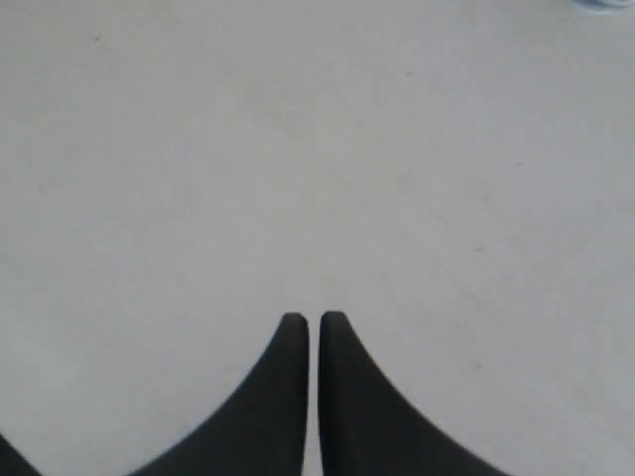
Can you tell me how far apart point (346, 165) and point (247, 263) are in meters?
0.07

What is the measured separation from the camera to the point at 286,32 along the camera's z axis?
0.674ft

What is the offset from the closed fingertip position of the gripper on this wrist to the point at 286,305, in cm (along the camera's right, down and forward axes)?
(-1.4, 1.0, 11.1)

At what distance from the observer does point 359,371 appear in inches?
3.50

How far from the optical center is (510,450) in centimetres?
22.9

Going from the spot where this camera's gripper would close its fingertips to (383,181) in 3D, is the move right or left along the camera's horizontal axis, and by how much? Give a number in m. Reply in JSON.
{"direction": "right", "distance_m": 0.030}

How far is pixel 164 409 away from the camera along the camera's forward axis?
0.25 meters

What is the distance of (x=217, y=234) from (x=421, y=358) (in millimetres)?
110

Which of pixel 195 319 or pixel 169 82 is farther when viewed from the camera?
pixel 195 319

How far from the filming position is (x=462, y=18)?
0.19m

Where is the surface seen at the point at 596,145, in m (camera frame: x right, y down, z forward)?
(0.112, -0.029, 0.197)

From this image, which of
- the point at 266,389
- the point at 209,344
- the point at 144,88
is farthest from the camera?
the point at 209,344

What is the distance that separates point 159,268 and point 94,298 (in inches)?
1.53

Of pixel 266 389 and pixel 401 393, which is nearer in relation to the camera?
pixel 266 389

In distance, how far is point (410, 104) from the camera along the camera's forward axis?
8.04 inches

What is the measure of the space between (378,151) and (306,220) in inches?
1.77

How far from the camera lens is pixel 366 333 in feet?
0.75

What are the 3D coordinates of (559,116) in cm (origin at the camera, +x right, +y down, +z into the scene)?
(9.7, -4.1, 19.7)

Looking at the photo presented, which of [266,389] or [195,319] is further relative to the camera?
[195,319]

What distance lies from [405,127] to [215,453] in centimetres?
16.7

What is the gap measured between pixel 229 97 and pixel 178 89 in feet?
0.08

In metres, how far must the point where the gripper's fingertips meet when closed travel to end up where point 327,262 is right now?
0.10

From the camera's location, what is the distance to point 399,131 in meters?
0.21

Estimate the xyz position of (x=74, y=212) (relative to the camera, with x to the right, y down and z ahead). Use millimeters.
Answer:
(-116, -3, 237)

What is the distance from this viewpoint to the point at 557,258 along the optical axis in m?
0.21

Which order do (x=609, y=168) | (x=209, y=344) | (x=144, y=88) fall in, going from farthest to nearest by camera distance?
(x=209, y=344), (x=144, y=88), (x=609, y=168)

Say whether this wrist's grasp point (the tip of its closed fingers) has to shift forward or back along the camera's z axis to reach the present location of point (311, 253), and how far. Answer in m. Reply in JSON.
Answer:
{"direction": "forward", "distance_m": 0.104}
